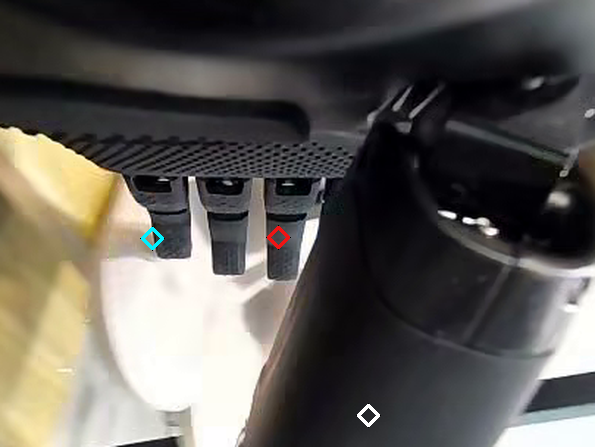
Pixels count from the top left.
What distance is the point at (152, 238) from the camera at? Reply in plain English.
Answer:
Close to 22.0 cm.
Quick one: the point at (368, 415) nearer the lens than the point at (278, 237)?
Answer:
Yep
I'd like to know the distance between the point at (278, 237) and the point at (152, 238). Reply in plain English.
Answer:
Close to 7.9 cm.
